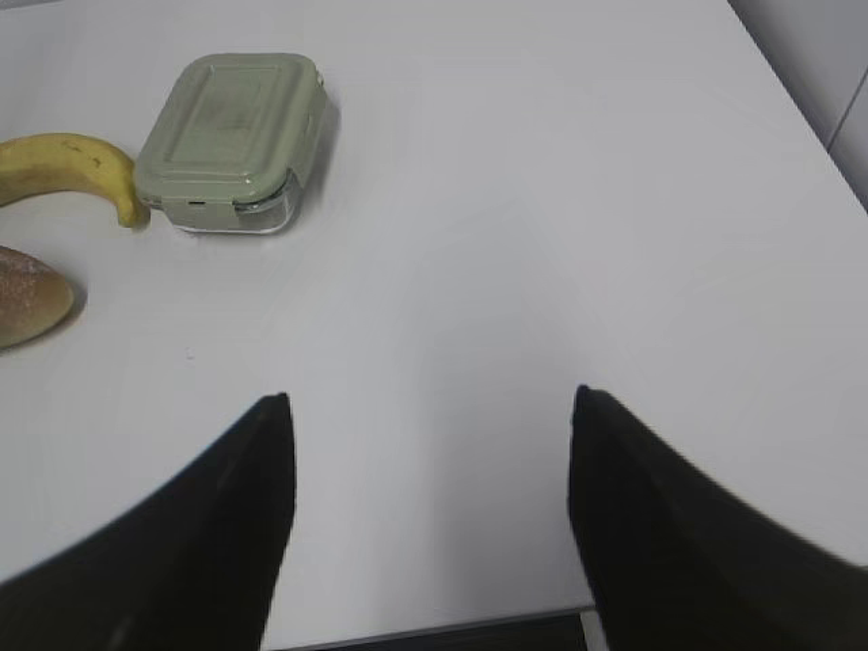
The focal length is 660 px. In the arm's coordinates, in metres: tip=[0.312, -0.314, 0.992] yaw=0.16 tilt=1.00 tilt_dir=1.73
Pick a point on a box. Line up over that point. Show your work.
Box: pixel (229, 134)
Spot straight below the gripper: (424, 615)
Offset right in the picture ≈ -0.121 m
Offset up in the picture ≈ 0.275 m
Picture right, in the arm's axes = (cos(yaw), sin(yaw)) = (cos(0.16), sin(0.16)) = (0.987, 0.159)
Picture up, in the arm's axes = (-sin(yaw), cos(yaw)) = (-0.159, 0.987)
Move = offset right × picture right + offset up × picture up = -0.121 × (0.987, 0.159) + 0.275 × (-0.159, 0.987) = (-0.163, 0.252) m
Target = tip + move = (0.312, -0.314) + (-0.163, 0.252) = (0.149, -0.062) m
Distance to move = √((-0.163)² + 0.252²) = 0.300 m
Lined up before moving (within 0.02 m)? 0.300 ≥ 0.02, so no
